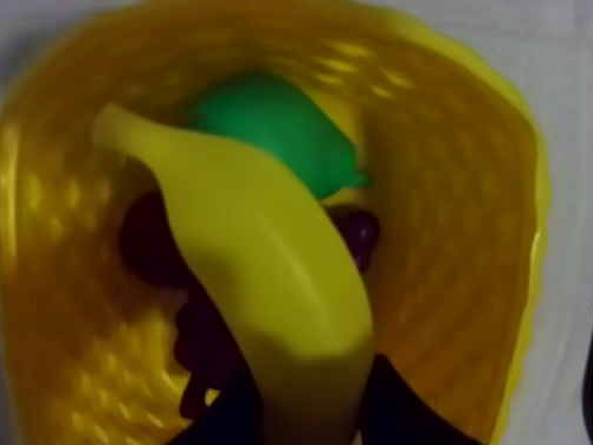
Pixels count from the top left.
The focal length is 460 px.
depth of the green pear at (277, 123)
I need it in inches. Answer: 6.4 inches
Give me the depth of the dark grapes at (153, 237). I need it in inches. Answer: 7.4 inches
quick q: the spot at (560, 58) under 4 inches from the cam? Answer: No
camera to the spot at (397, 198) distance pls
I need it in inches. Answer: 8.2 inches
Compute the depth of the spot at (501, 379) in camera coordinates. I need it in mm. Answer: 142 millimetres
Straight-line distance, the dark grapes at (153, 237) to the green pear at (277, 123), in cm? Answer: 7.2 centimetres
